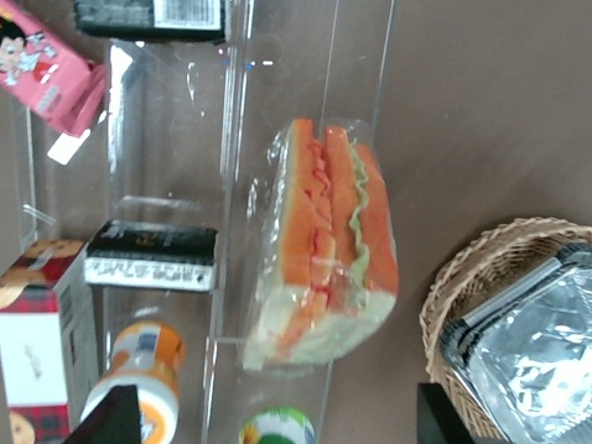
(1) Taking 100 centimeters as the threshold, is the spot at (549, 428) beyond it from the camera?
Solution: No
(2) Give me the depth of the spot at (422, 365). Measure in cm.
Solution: Estimated at 49.9 centimeters.
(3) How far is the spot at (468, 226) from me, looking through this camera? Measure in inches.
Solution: Looks like 17.8 inches.
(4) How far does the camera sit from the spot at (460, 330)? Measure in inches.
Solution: It's roughly 15.9 inches from the lens.
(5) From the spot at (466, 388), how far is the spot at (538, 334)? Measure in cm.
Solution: Best guess: 8.6 centimeters.
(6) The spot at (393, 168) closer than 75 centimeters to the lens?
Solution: Yes
